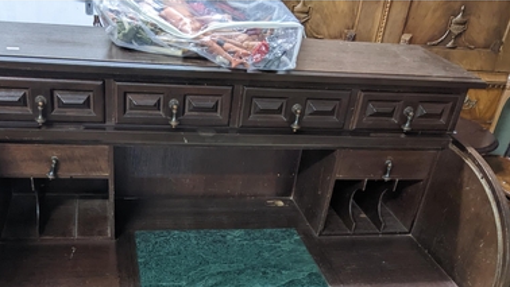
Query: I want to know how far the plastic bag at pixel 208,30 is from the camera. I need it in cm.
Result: I'd say 168.3 centimeters.
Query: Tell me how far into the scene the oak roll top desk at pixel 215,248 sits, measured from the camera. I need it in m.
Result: Approximately 1.991 meters.
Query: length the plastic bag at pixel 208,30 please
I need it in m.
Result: Around 0.448 meters long.
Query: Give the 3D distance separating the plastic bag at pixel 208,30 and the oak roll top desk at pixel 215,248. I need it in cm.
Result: Around 56.2 centimeters.
